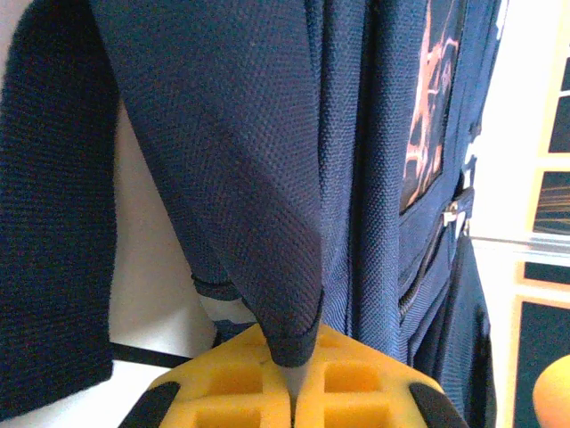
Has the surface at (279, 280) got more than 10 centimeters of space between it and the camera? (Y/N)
N

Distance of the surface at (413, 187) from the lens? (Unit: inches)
roughly 7.2 inches

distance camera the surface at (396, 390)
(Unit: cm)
roughly 6.1 centimeters

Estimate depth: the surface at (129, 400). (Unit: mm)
roughly 93 millimeters

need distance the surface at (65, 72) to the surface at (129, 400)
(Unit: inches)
roughly 3.2 inches

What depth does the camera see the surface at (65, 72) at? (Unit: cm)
roughly 6.9 centimeters

